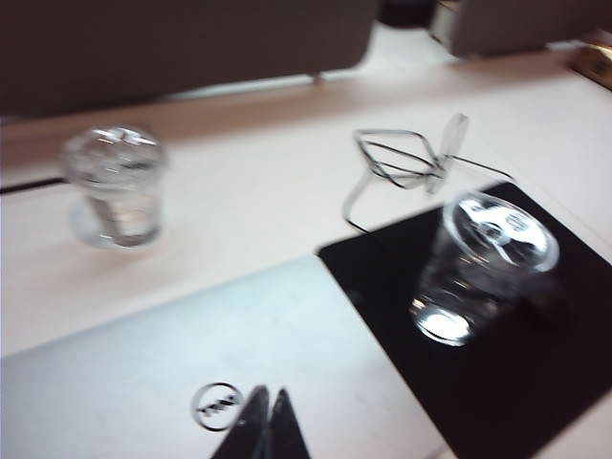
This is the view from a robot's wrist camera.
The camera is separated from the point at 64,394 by fourteen inches.
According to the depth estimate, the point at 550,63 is forty-one inches from the camera.
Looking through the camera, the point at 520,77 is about thirty-seven inches away.
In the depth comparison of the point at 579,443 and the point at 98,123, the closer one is the point at 579,443.
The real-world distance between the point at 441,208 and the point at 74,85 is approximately twenty-one inches.
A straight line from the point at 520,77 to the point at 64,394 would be thirty-nine inches long.
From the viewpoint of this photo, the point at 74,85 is twenty-three inches away.
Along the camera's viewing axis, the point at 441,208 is twenty-four inches out.
